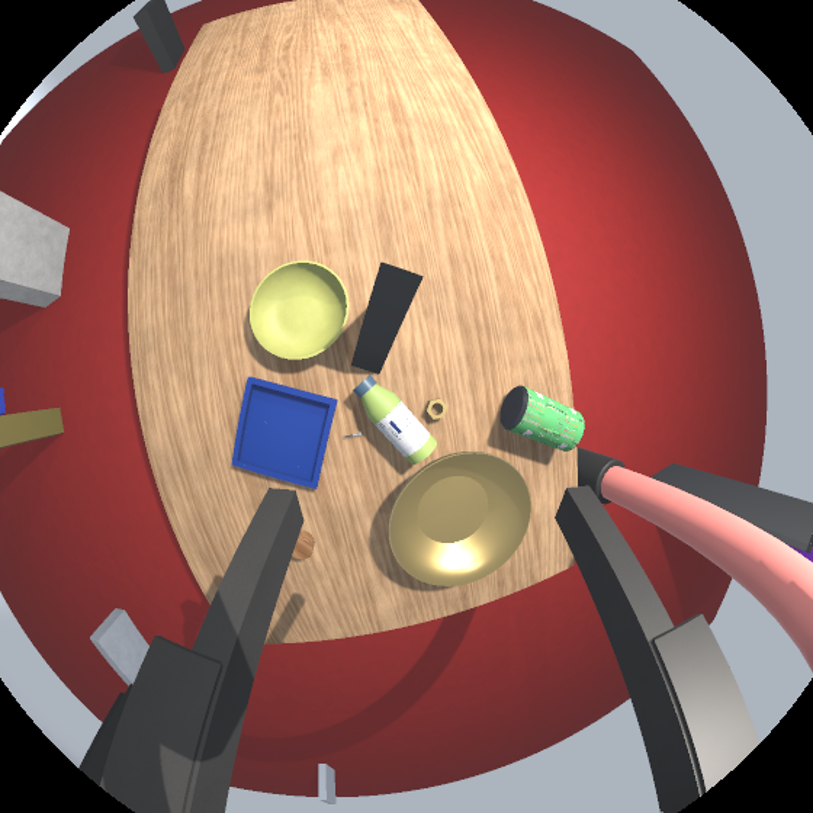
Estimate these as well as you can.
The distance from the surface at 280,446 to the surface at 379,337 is 200 mm.
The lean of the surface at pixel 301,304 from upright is 90°.
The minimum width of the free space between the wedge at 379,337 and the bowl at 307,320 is 21 mm.
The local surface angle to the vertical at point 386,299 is 31°.
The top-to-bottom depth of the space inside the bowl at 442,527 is 52 mm.
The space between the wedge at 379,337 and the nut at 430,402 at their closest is 76 mm.
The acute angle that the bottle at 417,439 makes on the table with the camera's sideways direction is 49°.
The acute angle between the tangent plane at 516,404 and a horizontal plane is 89°.
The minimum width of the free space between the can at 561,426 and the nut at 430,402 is 83 mm.
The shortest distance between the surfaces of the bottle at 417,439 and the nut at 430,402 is 18 mm.
